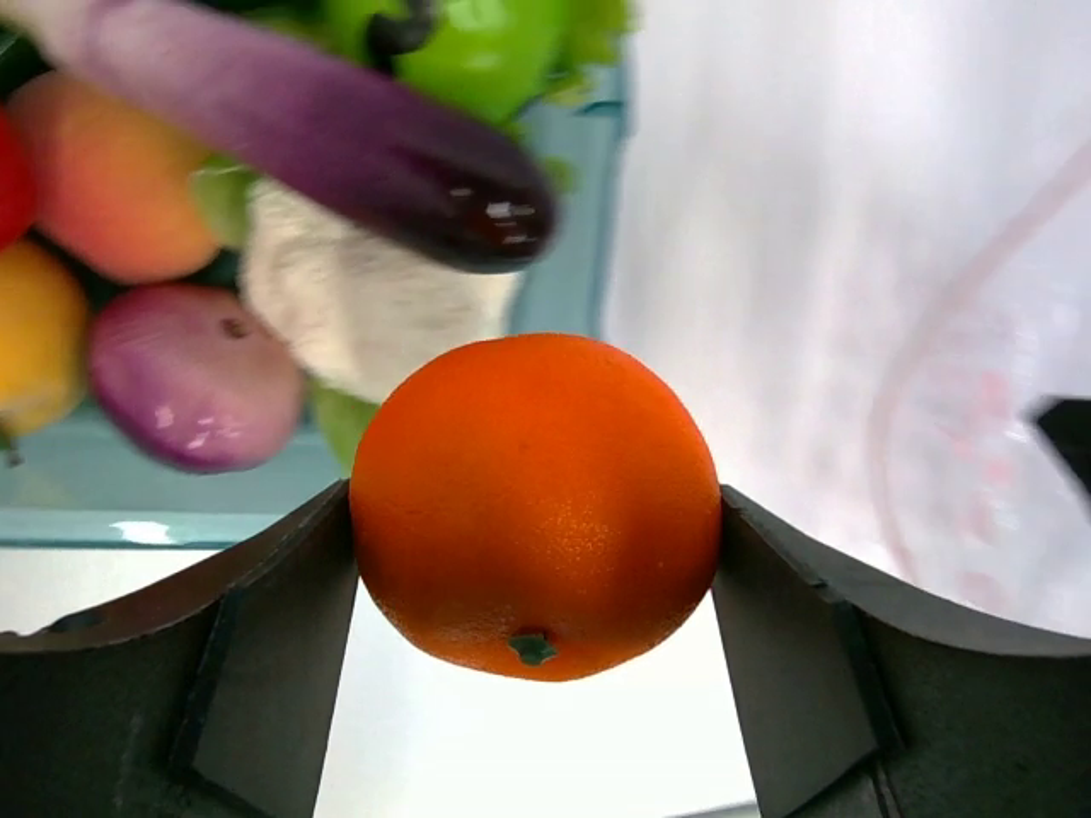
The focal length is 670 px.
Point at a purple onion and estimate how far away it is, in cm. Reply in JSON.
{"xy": [191, 375], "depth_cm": 22.9}
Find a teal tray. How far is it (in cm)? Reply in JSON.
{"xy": [86, 489], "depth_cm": 22.8}
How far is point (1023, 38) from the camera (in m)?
0.414
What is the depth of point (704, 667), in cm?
39.6
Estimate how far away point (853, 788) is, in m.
0.079
